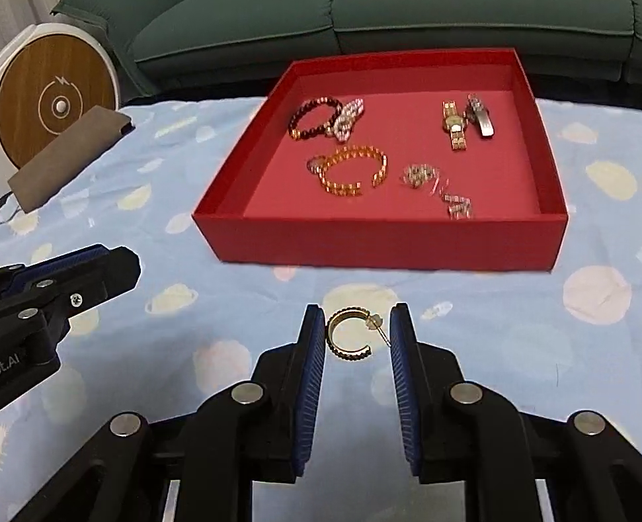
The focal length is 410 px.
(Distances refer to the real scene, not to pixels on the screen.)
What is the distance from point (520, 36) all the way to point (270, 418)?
88.7cm

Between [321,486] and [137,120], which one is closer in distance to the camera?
[321,486]

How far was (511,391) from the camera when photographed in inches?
7.63

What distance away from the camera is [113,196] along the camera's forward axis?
0.41m

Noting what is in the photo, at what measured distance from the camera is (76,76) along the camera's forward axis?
3.235 feet

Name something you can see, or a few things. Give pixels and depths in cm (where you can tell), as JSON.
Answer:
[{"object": "gold watch", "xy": [455, 125], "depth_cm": 33.8}, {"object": "round wood-faced appliance", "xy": [54, 107], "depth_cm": 95.0}, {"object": "dark bead bracelet", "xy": [312, 116]}, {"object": "gold bangle", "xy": [355, 173]}, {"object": "tray", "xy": [381, 236], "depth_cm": 23.8}]

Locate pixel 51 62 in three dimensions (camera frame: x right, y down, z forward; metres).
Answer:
(-0.810, -0.540, 0.894)

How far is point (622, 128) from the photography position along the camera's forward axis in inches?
11.38

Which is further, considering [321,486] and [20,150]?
[20,150]

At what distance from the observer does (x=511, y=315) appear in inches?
8.70

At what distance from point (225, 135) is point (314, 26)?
23.66 inches

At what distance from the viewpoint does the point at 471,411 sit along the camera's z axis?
7.4 centimetres

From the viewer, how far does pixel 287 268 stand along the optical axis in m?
0.29

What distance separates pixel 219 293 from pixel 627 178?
33.2cm

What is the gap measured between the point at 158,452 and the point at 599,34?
954 mm

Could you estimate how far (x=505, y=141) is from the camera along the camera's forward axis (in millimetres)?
317

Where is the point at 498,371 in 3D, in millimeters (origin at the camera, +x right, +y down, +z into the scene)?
(95, 63, 203)
